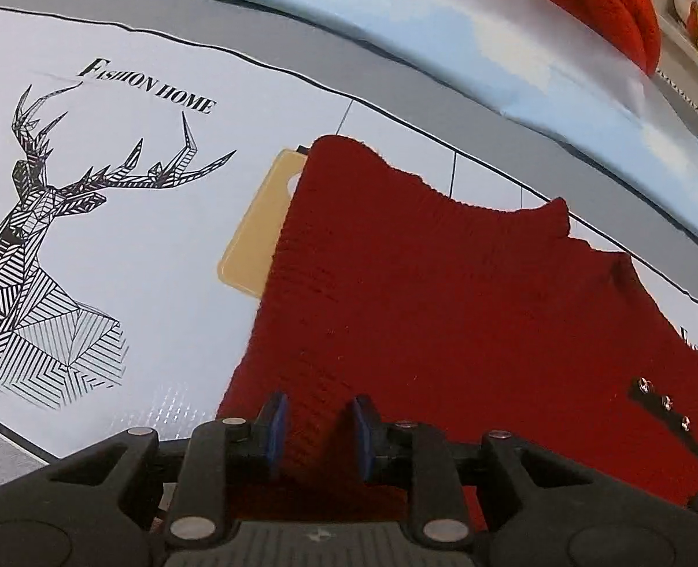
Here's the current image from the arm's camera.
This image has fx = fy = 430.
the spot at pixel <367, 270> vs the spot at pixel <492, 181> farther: the spot at pixel <492, 181>
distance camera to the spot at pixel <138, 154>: 10.0 inches
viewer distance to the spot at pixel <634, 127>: 19.5 inches
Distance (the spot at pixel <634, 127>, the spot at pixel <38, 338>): 27.7 inches
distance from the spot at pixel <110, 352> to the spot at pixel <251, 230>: 4.3 inches
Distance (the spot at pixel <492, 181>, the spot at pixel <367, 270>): 7.6 inches
